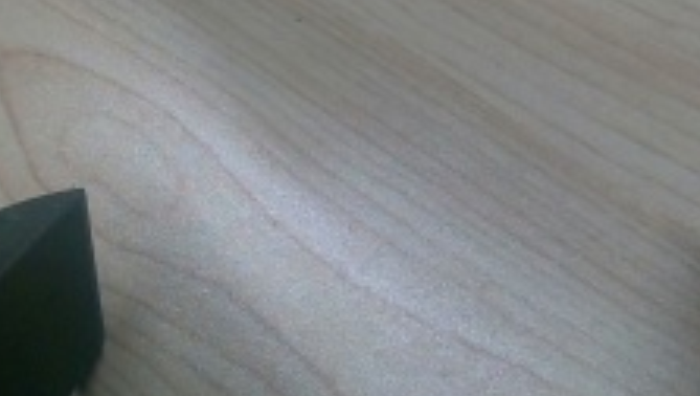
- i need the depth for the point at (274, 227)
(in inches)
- 4 in
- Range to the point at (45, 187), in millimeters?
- 108 mm
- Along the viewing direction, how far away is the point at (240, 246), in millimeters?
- 102 mm
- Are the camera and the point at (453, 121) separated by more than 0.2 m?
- no
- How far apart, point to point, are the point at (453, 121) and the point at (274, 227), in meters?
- 0.03 m
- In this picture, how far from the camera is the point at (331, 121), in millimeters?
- 111 mm
